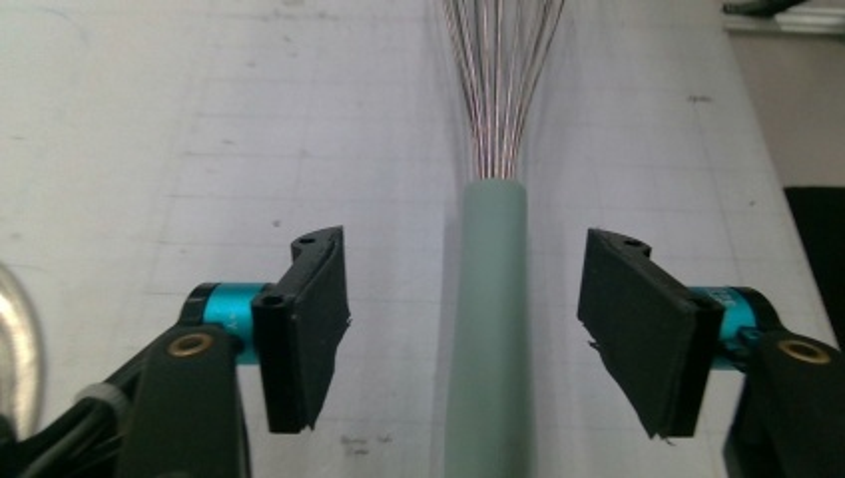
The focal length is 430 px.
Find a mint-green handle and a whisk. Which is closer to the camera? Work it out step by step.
Mint-green handle: pixel (489, 413), depth: about 11.7 cm
Whisk: pixel (501, 28), depth: about 20.6 cm
Compare the depths: 11.7 < 20.6
Closer: mint-green handle
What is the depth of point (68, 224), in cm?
16.3
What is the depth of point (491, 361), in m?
0.12
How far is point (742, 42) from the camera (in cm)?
21.6
